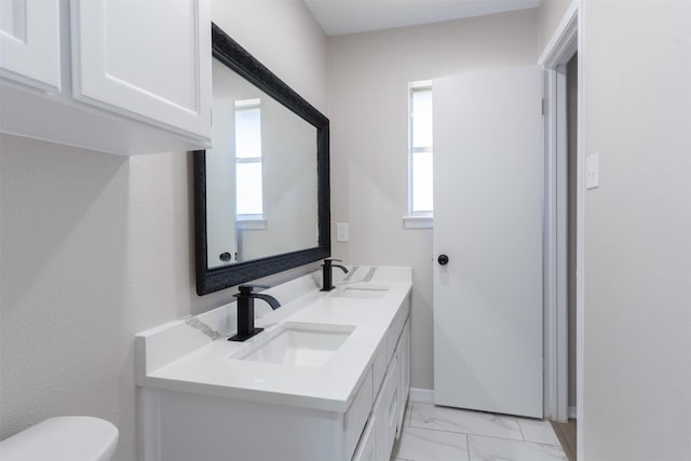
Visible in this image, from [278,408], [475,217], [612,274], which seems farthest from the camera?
[475,217]

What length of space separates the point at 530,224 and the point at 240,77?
1.77 m

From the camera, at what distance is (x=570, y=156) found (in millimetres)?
2133

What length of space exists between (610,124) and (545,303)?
1.22 m

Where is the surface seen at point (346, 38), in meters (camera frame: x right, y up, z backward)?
(0.00, 1.36, -2.51)

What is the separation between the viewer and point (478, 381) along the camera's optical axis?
86.7 inches

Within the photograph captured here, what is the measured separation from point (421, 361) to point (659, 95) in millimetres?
1942

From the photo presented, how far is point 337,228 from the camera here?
2521mm

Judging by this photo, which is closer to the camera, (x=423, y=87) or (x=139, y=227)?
(x=139, y=227)

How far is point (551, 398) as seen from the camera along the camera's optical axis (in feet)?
7.04

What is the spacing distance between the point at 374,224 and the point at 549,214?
3.52 feet

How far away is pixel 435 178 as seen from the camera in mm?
2248

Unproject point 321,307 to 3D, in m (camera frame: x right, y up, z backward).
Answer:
(-0.12, -0.38, -1.76)

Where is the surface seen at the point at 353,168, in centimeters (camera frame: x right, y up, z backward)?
(6, 43, -250)

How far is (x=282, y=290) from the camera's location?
1.73 m

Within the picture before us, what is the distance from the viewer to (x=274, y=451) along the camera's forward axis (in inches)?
35.1

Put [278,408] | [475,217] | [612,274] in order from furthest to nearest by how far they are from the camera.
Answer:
[475,217], [612,274], [278,408]

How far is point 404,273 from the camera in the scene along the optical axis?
7.86ft

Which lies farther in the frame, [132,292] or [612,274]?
[612,274]

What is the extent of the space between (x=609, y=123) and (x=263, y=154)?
137 cm

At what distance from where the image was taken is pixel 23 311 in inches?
27.8

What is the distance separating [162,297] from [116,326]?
0.16 meters

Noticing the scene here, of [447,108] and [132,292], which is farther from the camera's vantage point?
[447,108]
